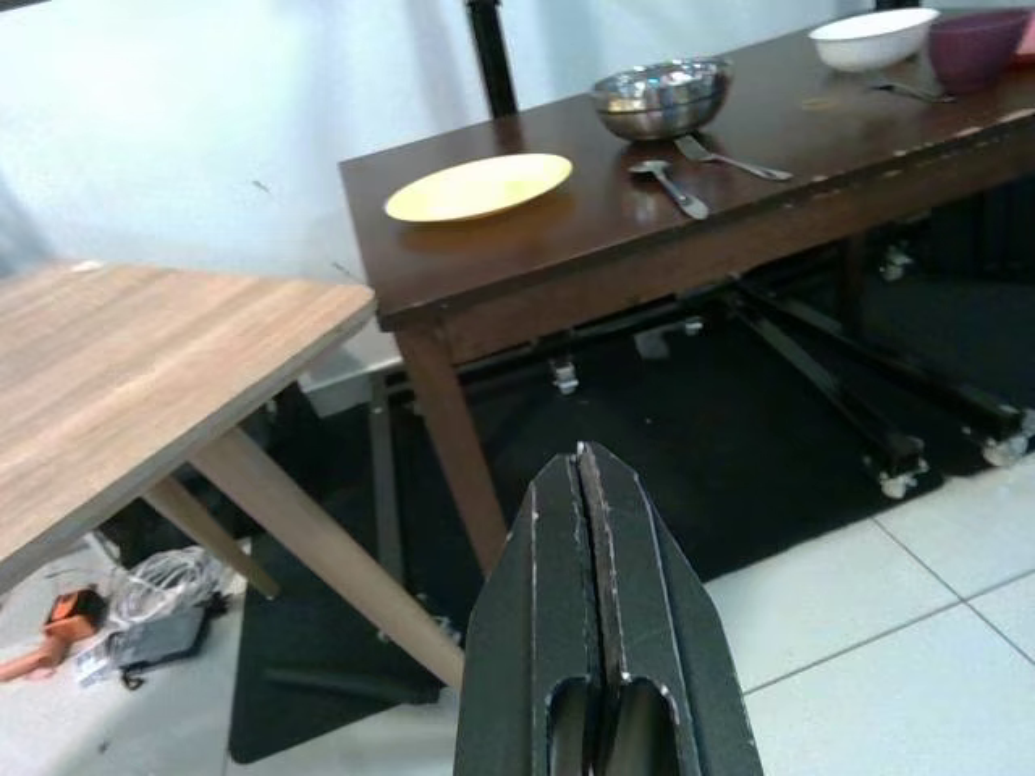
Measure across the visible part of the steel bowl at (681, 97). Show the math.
Actual size ≈ 14.2 cm
Edges: (599, 113), (728, 88)
Apparent size = √((728 - 599)² + (113 - 88)²) = 131 px
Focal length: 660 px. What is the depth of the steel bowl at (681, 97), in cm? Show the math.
Distance = focal length · actual size / apparent size = 660 · 14.2 / 131 = 71.5 cm
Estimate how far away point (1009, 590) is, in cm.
92.4
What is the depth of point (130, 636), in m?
1.177
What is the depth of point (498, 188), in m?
0.737
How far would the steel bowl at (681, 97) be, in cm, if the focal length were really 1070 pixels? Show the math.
Distance = focal length · actual size / apparent size = 1070 · 14.2 / 131 = 116.0 cm
